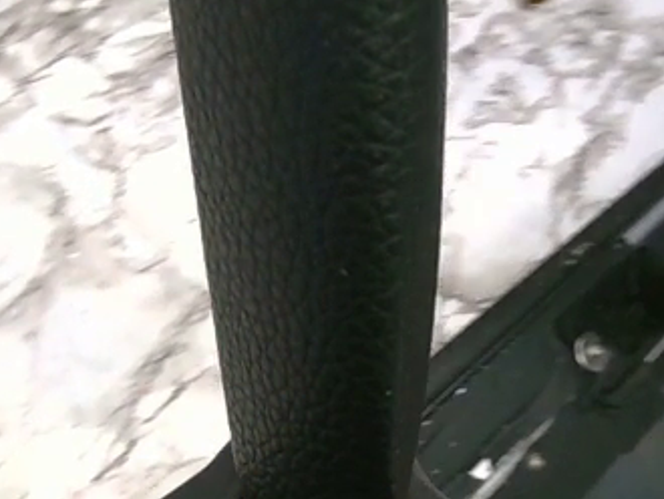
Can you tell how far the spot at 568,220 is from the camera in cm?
The camera is 60.7 centimetres from the spot at 568,220.
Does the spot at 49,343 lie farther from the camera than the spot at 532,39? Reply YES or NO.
NO
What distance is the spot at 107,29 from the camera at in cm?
The depth is 49.2 centimetres.
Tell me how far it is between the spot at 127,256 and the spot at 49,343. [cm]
Just about 6.6 centimetres.
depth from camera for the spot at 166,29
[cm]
Approximately 50.8 centimetres.
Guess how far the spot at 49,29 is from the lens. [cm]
The depth is 47.7 centimetres.
